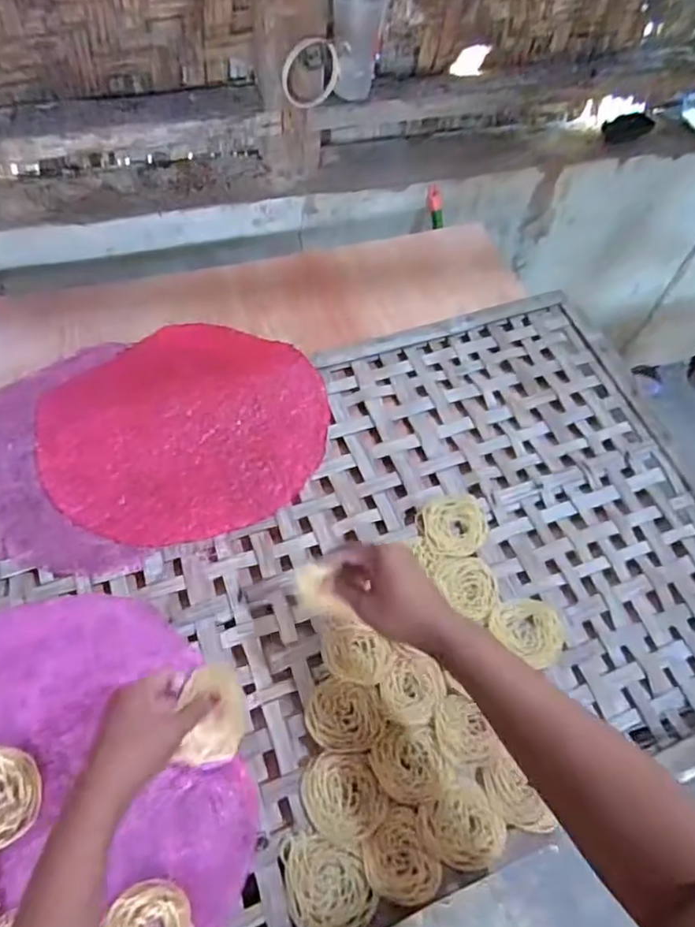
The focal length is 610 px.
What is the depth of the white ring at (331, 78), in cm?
88.4
